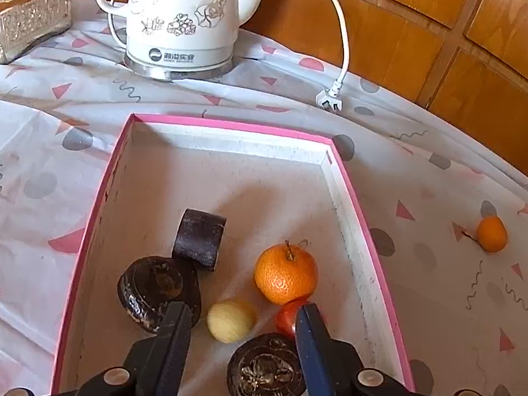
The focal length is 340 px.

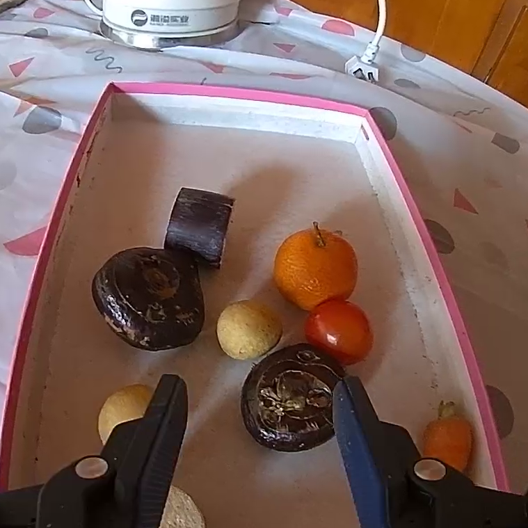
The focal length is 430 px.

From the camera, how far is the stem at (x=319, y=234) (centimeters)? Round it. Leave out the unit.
19
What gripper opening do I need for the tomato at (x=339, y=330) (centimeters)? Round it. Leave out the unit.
3
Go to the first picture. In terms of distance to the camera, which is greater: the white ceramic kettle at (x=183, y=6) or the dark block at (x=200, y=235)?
white ceramic kettle
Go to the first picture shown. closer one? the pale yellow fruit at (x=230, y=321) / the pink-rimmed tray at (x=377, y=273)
pale yellow fruit
